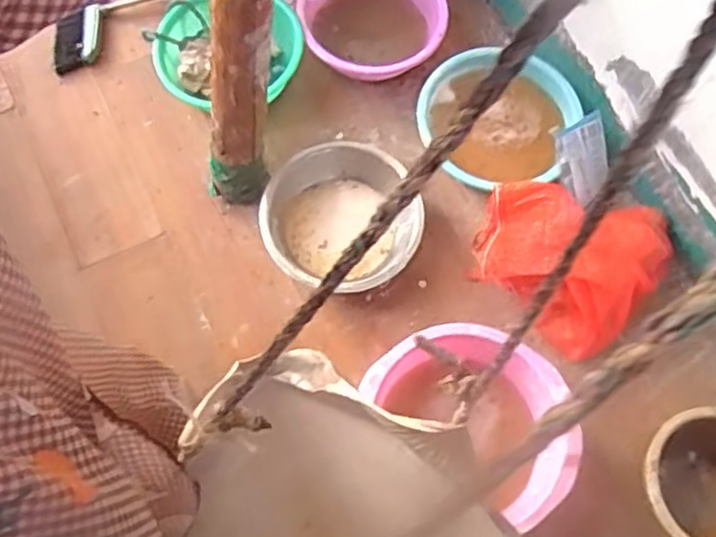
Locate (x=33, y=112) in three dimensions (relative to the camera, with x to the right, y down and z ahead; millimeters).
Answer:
(-775, -376, 1665)

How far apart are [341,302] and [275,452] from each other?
2.897ft

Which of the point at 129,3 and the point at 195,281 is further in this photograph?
the point at 129,3

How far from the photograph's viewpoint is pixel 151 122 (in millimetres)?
1660

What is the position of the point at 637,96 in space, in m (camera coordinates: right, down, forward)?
(0.615, -0.382, 1.550)

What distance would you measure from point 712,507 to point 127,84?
1.57 m

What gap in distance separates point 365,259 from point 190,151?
1.603ft

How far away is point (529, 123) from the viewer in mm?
1600

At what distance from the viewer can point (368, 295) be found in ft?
5.29

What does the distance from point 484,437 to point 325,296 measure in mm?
452

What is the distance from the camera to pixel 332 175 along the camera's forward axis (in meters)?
1.61

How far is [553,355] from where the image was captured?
149.5 centimetres

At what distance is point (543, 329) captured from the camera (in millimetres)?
1484

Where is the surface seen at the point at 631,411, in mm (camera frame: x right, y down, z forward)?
(590, 304, 1570)

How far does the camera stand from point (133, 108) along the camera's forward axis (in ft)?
5.45

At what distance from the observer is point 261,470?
73.6cm

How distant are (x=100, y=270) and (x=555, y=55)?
3.831 ft

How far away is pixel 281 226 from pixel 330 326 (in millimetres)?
255

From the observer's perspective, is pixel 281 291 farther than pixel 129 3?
No

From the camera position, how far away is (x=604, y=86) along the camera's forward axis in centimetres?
157.5
